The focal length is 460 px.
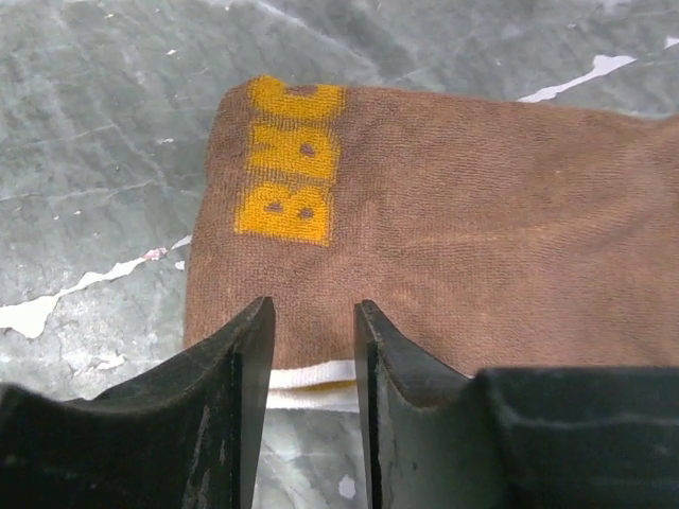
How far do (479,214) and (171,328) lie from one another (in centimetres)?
13.3

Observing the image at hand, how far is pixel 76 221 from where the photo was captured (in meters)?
0.197

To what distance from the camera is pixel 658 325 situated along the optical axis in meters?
0.181

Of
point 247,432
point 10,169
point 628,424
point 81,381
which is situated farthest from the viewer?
point 10,169

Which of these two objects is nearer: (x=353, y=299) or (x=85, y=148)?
(x=353, y=299)

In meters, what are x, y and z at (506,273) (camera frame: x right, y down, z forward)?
(0.065, 0.007, 0.179)

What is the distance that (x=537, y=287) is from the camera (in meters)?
0.179

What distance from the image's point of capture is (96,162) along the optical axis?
204mm

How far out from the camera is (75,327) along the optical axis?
18.7 cm

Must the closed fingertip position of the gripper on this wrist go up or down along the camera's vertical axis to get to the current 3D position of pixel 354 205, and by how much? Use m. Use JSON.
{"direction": "up", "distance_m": 0.037}

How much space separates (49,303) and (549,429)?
20.7 centimetres

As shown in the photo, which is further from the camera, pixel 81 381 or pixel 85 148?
pixel 85 148

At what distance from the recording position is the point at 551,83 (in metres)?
0.222

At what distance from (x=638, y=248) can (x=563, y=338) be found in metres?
0.049

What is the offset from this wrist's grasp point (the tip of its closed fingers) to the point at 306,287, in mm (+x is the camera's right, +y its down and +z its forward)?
(-4, -5, 25)

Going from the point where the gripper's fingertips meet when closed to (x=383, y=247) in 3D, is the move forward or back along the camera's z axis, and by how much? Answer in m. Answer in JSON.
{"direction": "forward", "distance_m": 0.030}

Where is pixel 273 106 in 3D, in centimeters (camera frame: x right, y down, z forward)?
(-2.7, -5.9, 18.4)

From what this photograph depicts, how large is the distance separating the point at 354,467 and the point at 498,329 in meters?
0.076

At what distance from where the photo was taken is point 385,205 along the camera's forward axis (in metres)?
0.182

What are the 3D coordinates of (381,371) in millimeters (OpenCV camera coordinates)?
(8, 22, 87)

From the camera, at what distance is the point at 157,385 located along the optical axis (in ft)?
0.254

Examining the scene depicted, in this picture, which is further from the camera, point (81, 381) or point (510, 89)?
point (510, 89)

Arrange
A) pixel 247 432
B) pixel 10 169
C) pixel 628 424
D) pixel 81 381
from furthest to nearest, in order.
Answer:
pixel 10 169, pixel 81 381, pixel 247 432, pixel 628 424

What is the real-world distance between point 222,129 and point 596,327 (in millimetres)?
167

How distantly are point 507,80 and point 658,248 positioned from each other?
0.330 feet

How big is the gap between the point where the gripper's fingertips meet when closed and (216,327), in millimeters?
43

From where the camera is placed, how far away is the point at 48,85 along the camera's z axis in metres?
0.213
